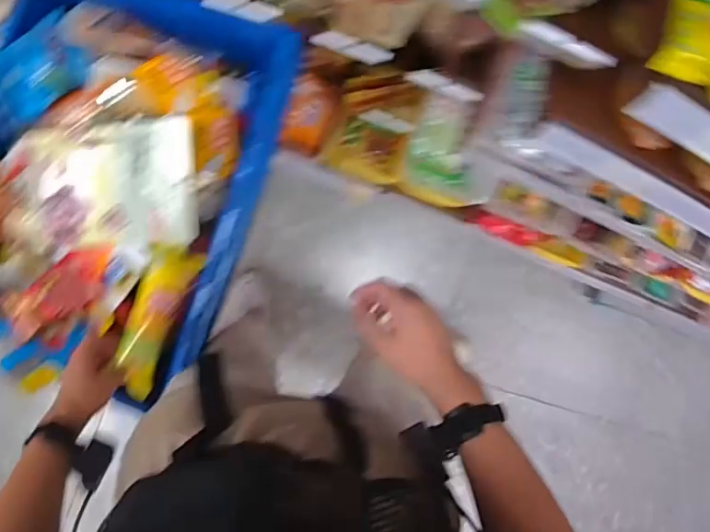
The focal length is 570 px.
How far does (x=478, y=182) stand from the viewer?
1032 millimetres

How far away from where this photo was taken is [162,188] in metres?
0.734

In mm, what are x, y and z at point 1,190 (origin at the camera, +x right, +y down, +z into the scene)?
(-527, -101, 729)

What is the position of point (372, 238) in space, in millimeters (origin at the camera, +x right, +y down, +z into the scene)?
(49, -76, 1615)

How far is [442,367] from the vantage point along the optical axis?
59.6 centimetres

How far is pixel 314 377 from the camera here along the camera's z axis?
1544 millimetres

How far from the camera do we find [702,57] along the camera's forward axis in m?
0.343

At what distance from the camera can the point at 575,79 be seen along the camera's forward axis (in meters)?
0.589

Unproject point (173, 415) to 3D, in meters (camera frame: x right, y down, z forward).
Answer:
(-0.191, 0.167, 0.584)

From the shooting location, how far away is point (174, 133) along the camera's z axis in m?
0.725

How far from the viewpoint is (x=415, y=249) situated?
1.575m

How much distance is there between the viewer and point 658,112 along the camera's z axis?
41.0 centimetres
